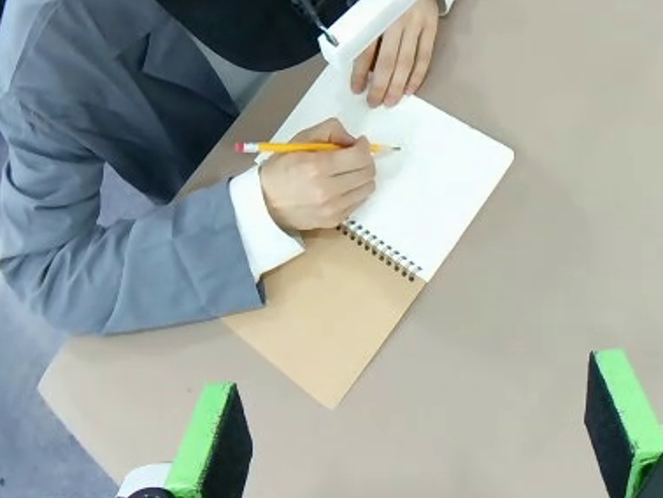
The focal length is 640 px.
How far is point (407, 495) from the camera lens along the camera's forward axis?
0.519 metres

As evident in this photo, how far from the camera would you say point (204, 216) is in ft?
1.805

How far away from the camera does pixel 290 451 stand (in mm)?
553

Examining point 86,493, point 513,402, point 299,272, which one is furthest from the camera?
point 86,493

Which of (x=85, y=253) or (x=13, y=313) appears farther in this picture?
(x=13, y=313)

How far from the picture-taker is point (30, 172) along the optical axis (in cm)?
55.3

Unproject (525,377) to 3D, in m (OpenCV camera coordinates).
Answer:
(0.162, 0.111, 0.514)

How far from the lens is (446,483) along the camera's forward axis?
513 mm

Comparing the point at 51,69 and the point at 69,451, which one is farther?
the point at 69,451

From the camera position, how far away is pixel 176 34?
1.866 ft

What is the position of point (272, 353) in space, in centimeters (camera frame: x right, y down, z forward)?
(-5.4, 9.6, 57.6)

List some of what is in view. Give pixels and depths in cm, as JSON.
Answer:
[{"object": "pencil", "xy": [309, 146], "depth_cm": 52.7}]

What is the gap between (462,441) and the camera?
51.7cm

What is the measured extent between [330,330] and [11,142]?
348 mm

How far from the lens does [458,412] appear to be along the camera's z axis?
1.714 ft

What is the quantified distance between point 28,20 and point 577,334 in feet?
1.809

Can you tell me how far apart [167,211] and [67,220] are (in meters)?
0.113

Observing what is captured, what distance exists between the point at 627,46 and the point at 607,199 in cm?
15.8
